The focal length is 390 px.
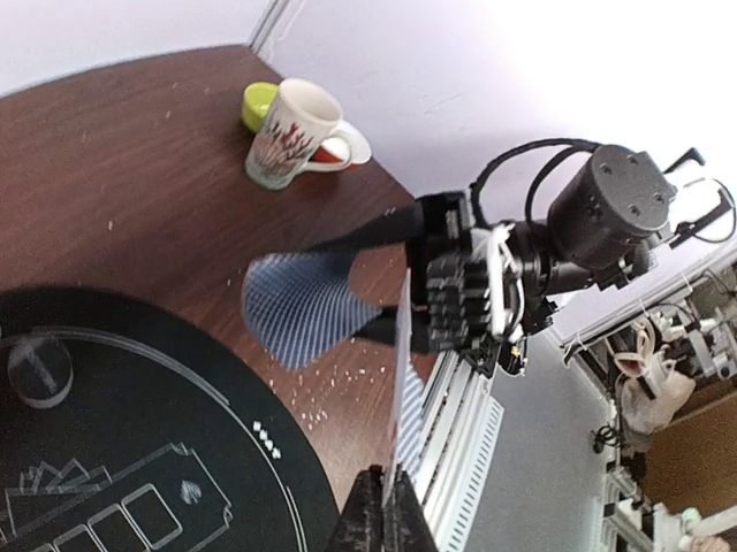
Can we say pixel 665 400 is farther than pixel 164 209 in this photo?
Yes

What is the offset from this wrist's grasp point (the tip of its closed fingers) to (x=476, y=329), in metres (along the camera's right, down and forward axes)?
(0.039, -0.035, 0.062)

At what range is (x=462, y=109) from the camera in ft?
2.256

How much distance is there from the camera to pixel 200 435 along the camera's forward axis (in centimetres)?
30.6

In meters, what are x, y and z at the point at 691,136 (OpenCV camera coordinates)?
(0.573, -0.278, 0.516)

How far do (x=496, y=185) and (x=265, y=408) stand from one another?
1.977ft

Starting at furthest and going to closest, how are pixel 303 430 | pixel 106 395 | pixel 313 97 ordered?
1. pixel 313 97
2. pixel 303 430
3. pixel 106 395

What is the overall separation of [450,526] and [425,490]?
59mm

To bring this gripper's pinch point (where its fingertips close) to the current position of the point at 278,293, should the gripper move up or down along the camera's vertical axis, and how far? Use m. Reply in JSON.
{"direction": "up", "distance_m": 0.049}

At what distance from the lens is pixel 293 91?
1.492 feet

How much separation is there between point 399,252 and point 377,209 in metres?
0.088

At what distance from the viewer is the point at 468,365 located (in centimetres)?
59.1

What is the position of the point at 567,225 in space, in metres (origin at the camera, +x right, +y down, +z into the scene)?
(0.110, -0.036, 0.208)

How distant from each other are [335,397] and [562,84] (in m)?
0.642

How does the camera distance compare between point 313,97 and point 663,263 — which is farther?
point 663,263

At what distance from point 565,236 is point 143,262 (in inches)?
15.18

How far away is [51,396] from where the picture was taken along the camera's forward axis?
0.763ft

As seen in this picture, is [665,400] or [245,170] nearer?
[245,170]

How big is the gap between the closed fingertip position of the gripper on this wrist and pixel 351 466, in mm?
323

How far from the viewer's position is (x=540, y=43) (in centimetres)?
55.8

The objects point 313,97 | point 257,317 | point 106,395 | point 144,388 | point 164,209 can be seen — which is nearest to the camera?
point 257,317

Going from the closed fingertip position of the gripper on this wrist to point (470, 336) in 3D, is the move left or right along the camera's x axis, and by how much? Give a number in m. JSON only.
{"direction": "right", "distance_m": 0.036}

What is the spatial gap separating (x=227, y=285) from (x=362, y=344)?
0.595 feet

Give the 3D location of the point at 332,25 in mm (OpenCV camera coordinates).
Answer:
(-101, -553, 688)

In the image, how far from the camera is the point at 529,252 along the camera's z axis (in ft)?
0.773

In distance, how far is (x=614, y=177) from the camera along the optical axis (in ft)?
0.586

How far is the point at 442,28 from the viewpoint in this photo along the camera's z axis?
0.614 meters
